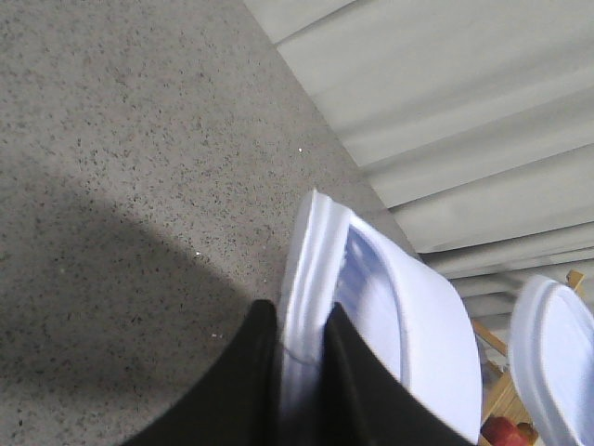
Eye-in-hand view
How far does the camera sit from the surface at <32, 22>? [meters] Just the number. 0.270
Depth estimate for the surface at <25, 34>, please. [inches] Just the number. 10.4
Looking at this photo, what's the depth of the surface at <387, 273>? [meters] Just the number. 0.144
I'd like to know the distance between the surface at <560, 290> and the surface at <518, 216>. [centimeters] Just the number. 55.8
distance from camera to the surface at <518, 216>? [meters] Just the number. 0.818
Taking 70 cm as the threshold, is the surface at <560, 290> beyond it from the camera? No
